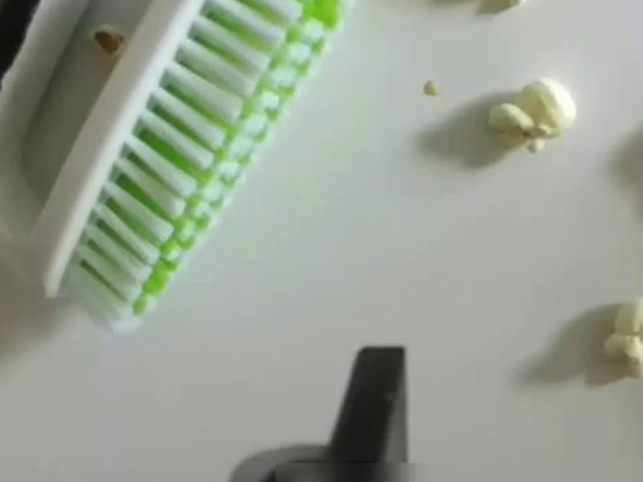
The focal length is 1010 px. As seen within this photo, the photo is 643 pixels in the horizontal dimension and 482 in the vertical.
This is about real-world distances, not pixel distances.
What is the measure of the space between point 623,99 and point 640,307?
0.182 ft

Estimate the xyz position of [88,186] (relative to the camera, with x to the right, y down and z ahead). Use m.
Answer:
(-0.051, -0.012, 0.237)

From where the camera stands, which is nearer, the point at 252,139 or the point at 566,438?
the point at 252,139

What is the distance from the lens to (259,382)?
0.922 feet

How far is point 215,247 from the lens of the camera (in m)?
0.274

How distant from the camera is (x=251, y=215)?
0.271 m

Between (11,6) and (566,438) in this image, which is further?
(566,438)

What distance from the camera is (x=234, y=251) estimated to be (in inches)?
10.78

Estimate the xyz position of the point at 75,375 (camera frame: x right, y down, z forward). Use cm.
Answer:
(-6.5, 3.7, 28.6)

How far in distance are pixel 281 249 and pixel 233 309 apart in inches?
0.83

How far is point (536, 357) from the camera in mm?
270

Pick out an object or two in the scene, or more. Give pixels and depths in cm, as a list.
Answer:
- white-green brush (187, 121): 23.0 cm

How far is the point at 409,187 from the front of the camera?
265 mm

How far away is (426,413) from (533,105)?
91 millimetres

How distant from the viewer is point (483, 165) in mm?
261

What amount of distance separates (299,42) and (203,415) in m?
0.111

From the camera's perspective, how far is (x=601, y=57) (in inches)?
9.89
